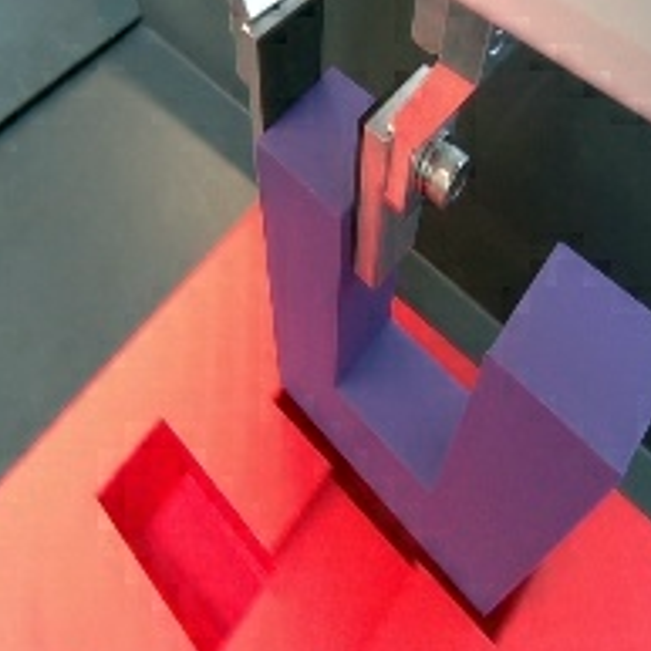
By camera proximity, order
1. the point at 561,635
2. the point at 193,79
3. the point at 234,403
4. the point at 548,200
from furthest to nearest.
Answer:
1. the point at 193,79
2. the point at 548,200
3. the point at 234,403
4. the point at 561,635

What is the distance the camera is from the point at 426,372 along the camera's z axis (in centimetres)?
18.6

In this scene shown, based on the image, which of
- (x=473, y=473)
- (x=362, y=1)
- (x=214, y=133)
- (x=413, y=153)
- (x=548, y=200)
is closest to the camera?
(x=413, y=153)

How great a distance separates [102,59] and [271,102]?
1.042 ft

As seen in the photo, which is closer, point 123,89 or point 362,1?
point 362,1

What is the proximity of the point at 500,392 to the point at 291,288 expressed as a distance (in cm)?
7.3

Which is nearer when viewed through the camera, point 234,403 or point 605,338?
point 605,338

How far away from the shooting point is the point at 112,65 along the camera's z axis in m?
0.388

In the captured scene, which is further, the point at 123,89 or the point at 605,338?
the point at 123,89

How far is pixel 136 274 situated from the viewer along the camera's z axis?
30.8 centimetres

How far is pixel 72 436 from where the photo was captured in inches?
8.23

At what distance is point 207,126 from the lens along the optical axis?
35.9 centimetres

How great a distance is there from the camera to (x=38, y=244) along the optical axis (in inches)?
12.55

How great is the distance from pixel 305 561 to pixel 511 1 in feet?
0.534

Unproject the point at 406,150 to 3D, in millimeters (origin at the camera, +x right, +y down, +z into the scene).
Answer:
(17, -27, 109)

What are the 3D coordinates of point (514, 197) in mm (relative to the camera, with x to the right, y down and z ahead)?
(92, -47, 259)

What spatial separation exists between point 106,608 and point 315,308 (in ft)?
0.362

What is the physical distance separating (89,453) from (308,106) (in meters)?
0.138

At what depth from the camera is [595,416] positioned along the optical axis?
0.351ft

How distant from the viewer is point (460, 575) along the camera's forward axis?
0.595 ft

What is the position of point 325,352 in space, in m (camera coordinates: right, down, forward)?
(0.000, 0.007, 0.173)

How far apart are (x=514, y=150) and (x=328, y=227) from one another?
0.153 meters

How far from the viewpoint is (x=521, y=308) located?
11.8 centimetres
